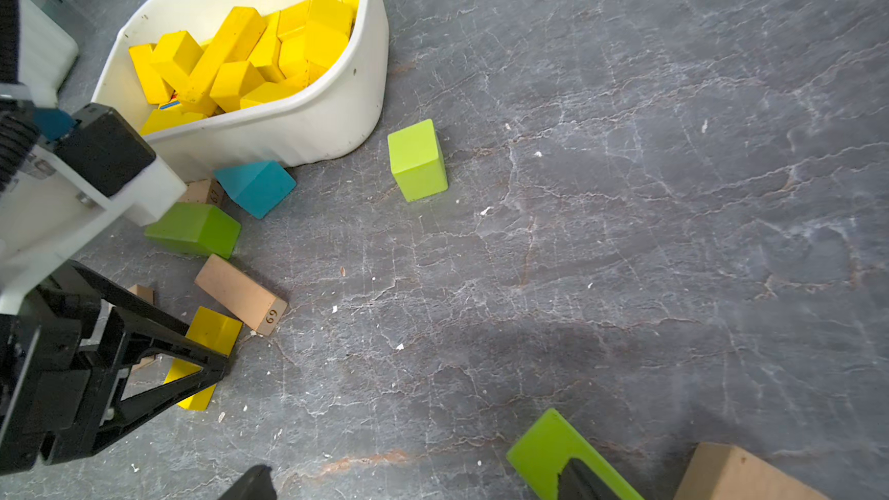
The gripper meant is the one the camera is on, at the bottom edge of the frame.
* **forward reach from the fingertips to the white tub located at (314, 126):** 18.6cm
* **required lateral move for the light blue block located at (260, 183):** left
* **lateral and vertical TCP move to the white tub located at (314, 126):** left: 6.5cm / up: 8.0cm
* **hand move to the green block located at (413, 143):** right: 0.0cm / up: 7.2cm / forward: 16.6cm
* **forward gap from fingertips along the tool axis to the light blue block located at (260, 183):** 19.7cm
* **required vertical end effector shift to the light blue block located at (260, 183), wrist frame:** up: 4.4cm
